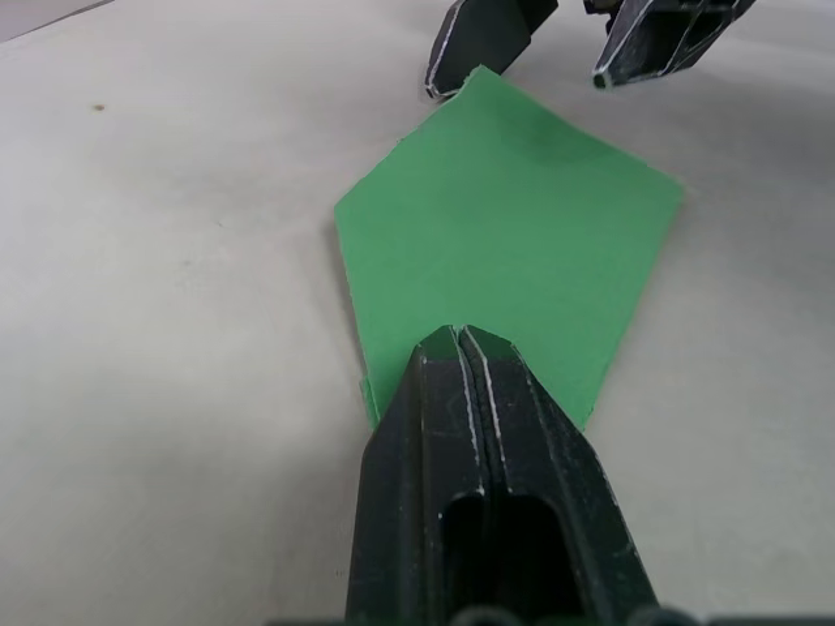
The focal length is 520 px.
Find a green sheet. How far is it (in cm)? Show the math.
Pixel: (502, 222)
Edge pixels: (336, 207), (625, 329)
Apparent size = sqrt((625 - 336)**2 + (329 - 207)**2) = 314 px
Real size ~ 7.5 cm
Depth = focal length * real size / apparent size = 520 * 7.5 / 314 = 12.4 cm
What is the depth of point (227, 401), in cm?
9.6
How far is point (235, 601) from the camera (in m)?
0.075
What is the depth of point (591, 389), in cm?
9.9
